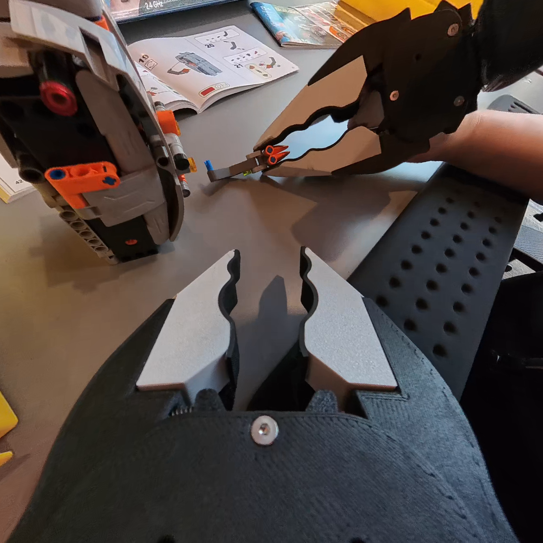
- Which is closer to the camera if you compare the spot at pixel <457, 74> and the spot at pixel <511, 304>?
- The spot at pixel <457, 74>
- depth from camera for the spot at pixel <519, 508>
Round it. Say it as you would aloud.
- Eighteen centimetres
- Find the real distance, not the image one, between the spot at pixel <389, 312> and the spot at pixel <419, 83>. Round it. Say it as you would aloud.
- Sixteen centimetres
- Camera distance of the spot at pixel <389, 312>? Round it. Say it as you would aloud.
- Sixteen centimetres
